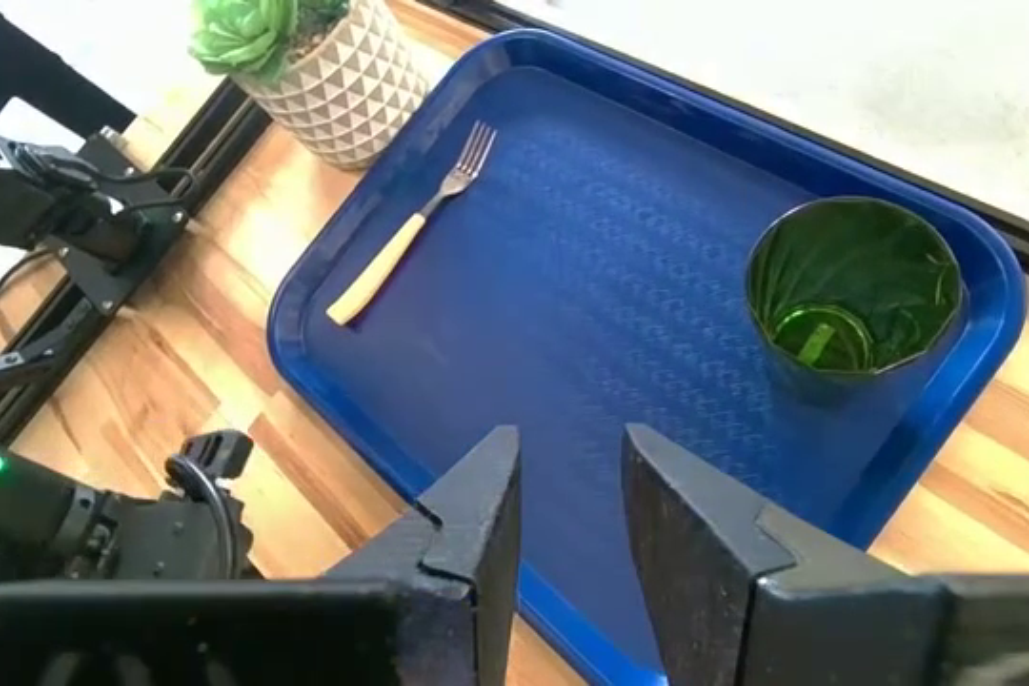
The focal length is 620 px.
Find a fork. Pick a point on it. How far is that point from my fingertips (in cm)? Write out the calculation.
Where the fingertips would meet: pixel (578, 450), depth ~ 10.9 cm
Fork: pixel (347, 305), depth ~ 50.1 cm
Ahead = object depth - fingertip depth = 50.1 - 10.9 = 39.2 cm
Right of the fingertips ~ -14.9 cm
Down from the fingertips ~ -5.0 cm
Distance = sqrt(ahead**2 + right**2 + down**2) = sqrt(39.2**2 + (-14.9)**2 + (-5.0)**2) = 42.2 cm
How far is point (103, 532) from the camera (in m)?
0.31
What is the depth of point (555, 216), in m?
0.48
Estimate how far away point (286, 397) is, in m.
0.52
